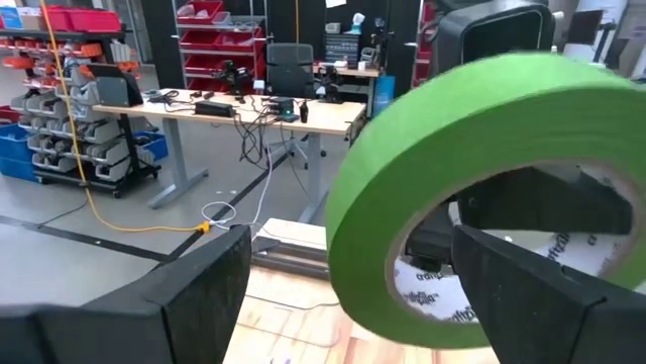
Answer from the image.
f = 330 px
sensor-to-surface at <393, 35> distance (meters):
4.16
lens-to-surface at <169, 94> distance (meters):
2.50
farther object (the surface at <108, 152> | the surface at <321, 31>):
surface at <321, 31>
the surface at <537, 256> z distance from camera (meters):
0.08
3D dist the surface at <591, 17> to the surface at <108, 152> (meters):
4.51
